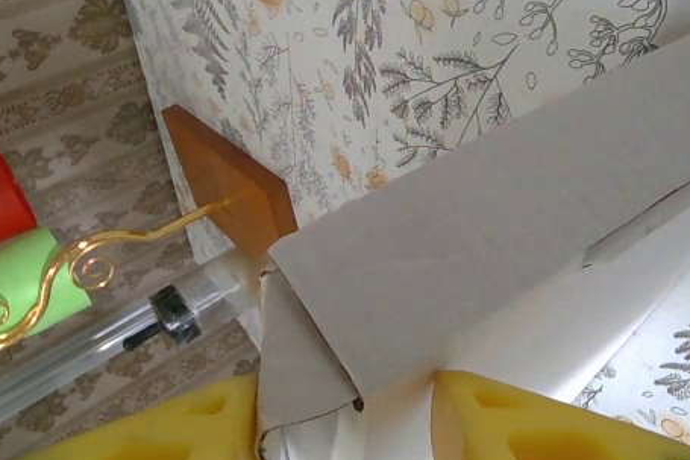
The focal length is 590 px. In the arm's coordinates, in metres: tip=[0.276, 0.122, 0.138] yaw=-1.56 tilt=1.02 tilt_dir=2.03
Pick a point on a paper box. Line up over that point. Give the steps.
Paper box: pixel (510, 261)
Spot straight below the gripper: (351, 403)
Gap right in the image: about 0.001 m
Gap up in the image: about 0.014 m
Image right, in the arm's axes = (cos(yaw), sin(yaw)) = (cos(-1.56), sin(-1.56)) = (0.011, -1.000)
Image up, in the arm's axes = (-sin(yaw), cos(yaw)) = (1.000, 0.011)
Move = gap right * image right + gap up * image up = 0.001 * (0.011, -1.000) + 0.014 * (1.000, 0.011) = (0.014, -0.001) m
New position = tip + move = (0.276, 0.122) + (0.014, -0.001) = (0.290, 0.121) m
Length of the move = sqrt(0.014^2 + (-0.001)^2) = 0.014 m
Lined up before the move (within 0.02 m)? 0.014 < 0.02, so yes
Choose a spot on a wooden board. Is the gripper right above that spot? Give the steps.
Wooden board: pixel (257, 219)
Spot straight below the gripper: (351, 403)
Gap right in the image: about -0.264 m
Gap up in the image: about -0.283 m (measured parallel to the ground, though from here the point appears above the landing spot)
Image right, in the arm's axes = (cos(yaw), sin(yaw)) = (cos(-1.56), sin(-1.56)) = (0.011, -1.000)
Image up, in the arm's axes = (-sin(yaw), cos(yaw)) = (1.000, 0.011)
Move = gap right * image right + gap up * image up = -0.264 * (0.011, -1.000) + (-0.283) * (1.000, 0.011) = (-0.286, 0.261) m
New position = tip + move = (0.276, 0.122) + (-0.286, 0.261) = (-0.010, 0.383) m
Length of the move = sqrt((-0.286)^2 + 0.261^2) = 0.387 m
Lined up (within 0.02 m)? 0.387 >= 0.02, so no
